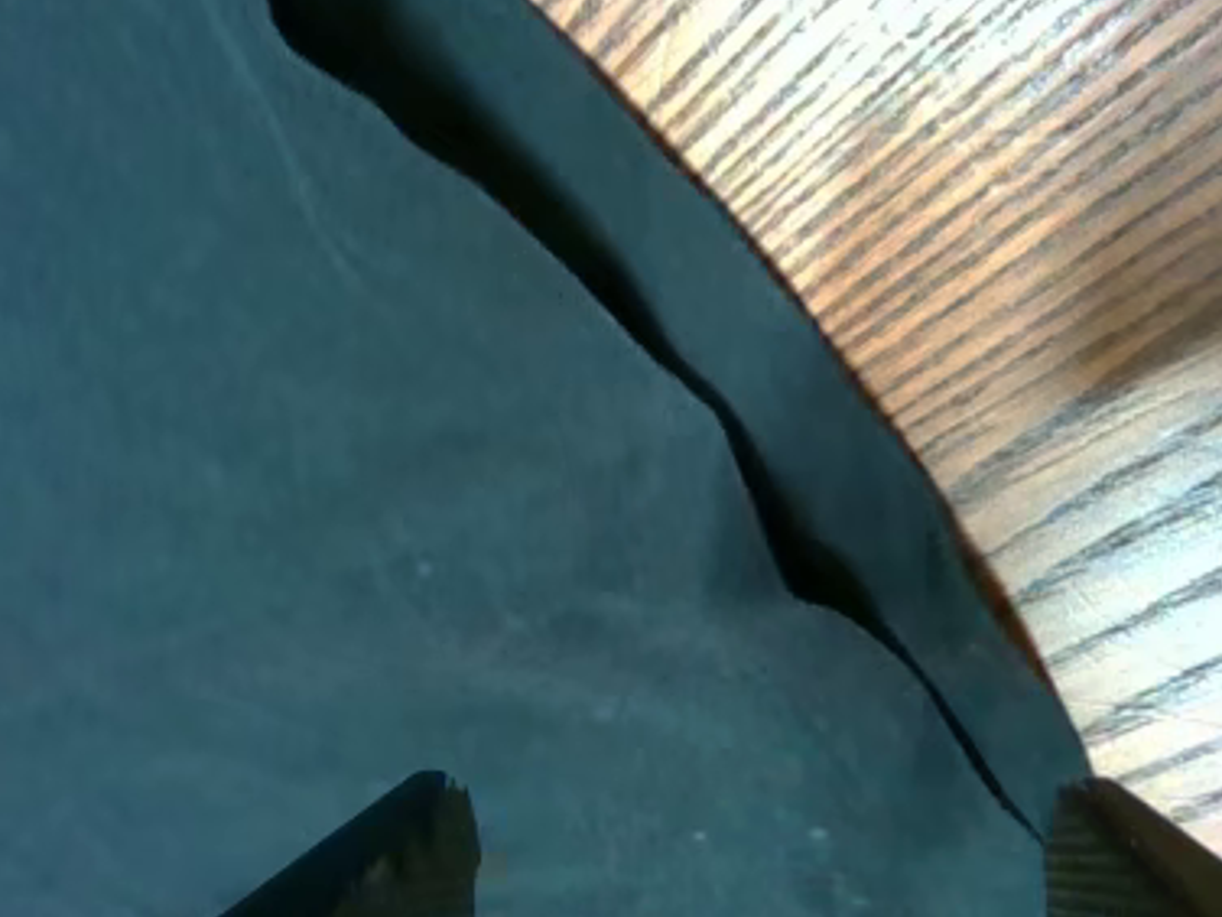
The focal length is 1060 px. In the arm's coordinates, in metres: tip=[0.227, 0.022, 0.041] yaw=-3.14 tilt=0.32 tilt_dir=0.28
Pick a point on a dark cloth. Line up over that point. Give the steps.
Dark cloth: pixel (316, 460)
Going straight down, the gripper lands at: (878, 533)
Error right in the image ≈ -0.090 m
Error up in the image ≈ -0.007 m (measured parallel to the ground, though from here the point appears above the landing spot)
Image right, in the arm's axes = (cos(yaw), sin(yaw)) = (cos(-3.14), sin(-3.14)) = (-1.000, -0.002)
Image up, in the arm's axes = (-sin(yaw), cos(yaw)) = (0.002, -1.000)
Move = error right · image right + error up · image up = -0.090 · (-1.000, -0.002) + (-0.007) · (0.002, -1.000) = (0.090, 0.007) m
Goal = tip + move = (0.227, 0.022) + (0.090, 0.007) = (0.317, 0.029) m
Length of the move = √(0.090² + 0.007²) = 0.090 m
Lined up before moving (within 0.02 m)? 0.090 ≥ 0.02, so no
